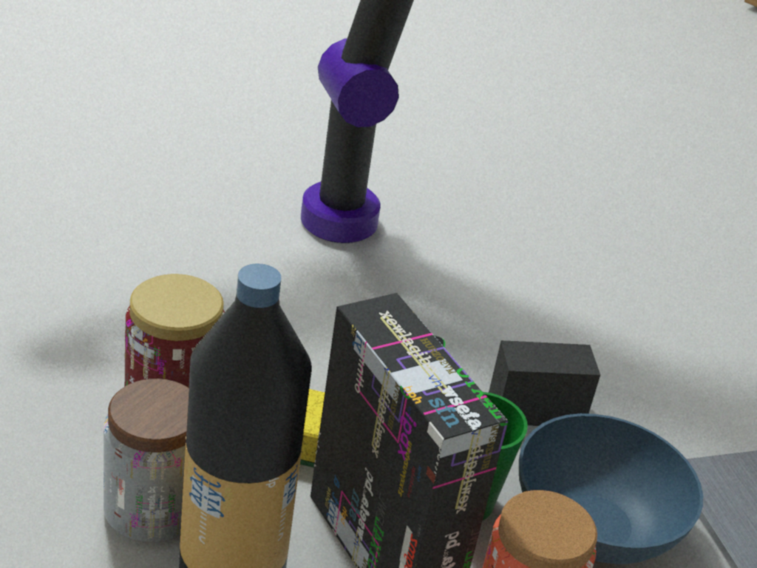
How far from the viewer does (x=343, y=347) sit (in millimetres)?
1004

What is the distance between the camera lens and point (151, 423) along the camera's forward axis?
100.5 centimetres

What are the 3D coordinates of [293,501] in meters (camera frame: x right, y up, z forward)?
(-0.066, -0.169, 0.973)

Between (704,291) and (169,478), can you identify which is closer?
(169,478)

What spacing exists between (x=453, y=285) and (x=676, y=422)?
0.297 meters

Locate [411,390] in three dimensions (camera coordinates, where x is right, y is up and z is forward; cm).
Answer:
(2.4, -7.9, 92.8)

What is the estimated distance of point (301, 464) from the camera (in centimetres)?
115.6

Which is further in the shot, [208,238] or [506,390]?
[208,238]

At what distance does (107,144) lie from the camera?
1.572m

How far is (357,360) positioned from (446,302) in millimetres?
420

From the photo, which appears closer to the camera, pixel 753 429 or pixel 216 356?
pixel 216 356

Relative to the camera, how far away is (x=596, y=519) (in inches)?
45.09

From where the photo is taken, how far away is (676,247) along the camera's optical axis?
1552 mm

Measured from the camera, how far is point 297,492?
112.9cm

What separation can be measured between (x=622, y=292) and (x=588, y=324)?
0.086 m

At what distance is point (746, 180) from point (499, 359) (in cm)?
65.0

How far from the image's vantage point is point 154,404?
102.3cm
